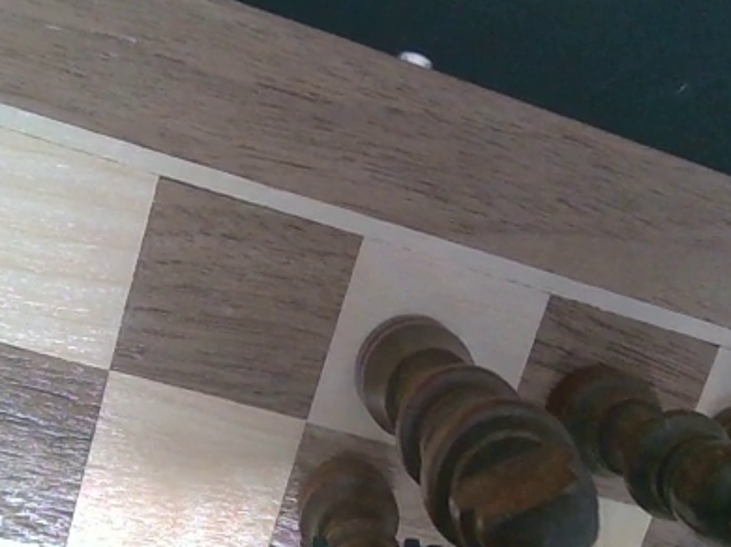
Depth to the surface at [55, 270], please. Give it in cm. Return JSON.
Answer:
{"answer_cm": 10.4}
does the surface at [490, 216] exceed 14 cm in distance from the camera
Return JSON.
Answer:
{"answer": false}
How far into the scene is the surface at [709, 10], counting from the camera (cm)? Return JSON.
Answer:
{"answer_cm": 13.8}
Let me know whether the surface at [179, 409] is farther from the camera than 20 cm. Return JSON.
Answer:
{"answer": false}
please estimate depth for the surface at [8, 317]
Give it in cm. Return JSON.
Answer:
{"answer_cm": 10.4}
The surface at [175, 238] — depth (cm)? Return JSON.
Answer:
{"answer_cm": 10.6}
